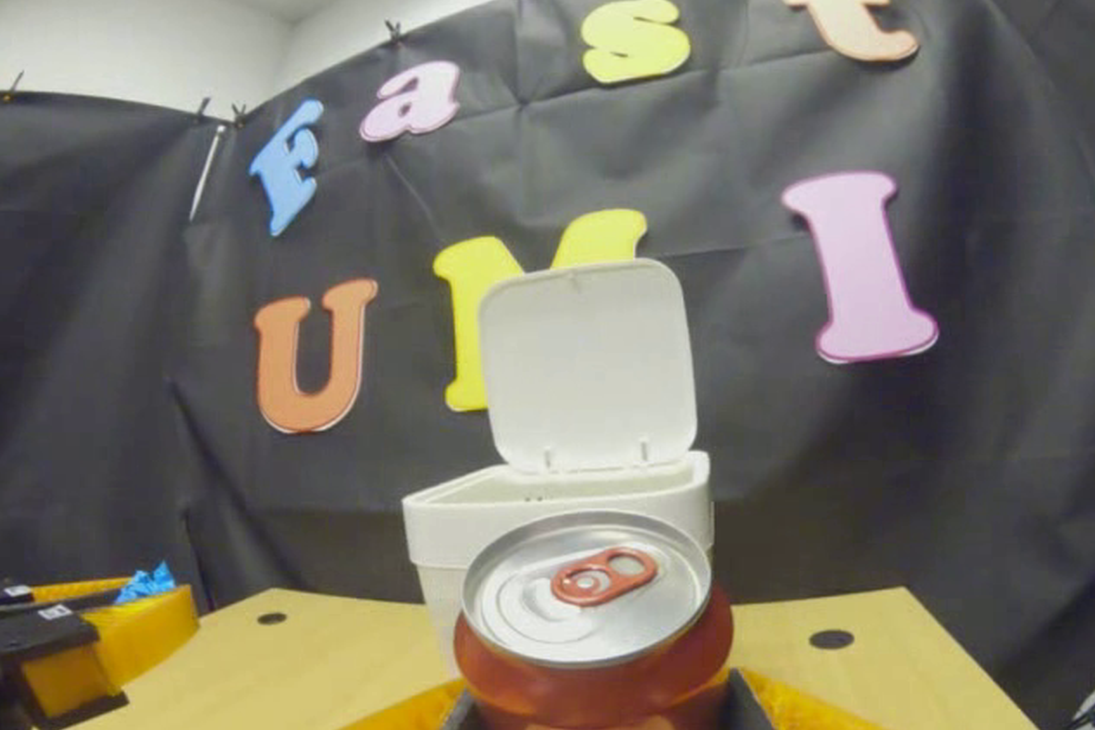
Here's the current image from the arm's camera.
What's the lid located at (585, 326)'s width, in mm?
Somewhere near 184 millimeters.
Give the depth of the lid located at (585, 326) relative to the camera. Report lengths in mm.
465 millimeters or so.
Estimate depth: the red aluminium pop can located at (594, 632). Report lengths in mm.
About 103 millimeters.
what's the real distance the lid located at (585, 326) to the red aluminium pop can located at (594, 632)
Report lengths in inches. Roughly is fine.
roughly 15 inches
